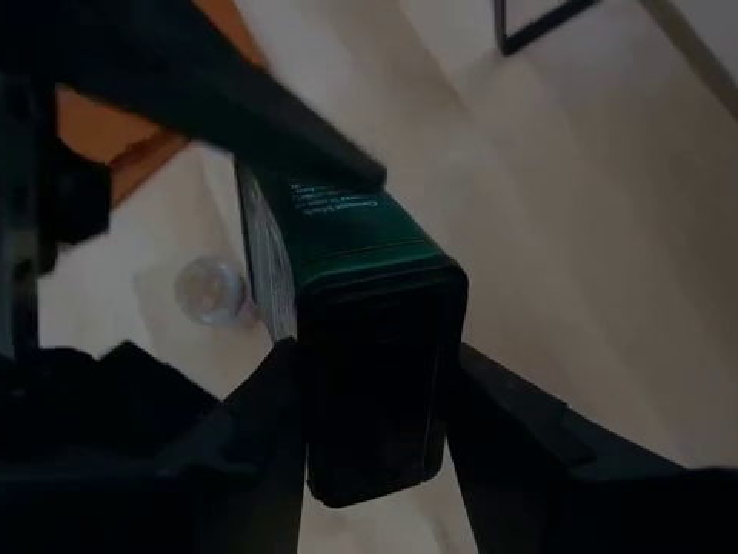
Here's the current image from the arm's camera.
The small dark green box at <371, 308>: more than 10cm from the lens or not? (yes/no)
Answer:
No.
Point <489, 143>: more than 10cm from the lens or not? (yes/no)
Answer:
Yes.
Point <475, 368>: more than 20cm from the lens or not? (yes/no)
Answer:
No.
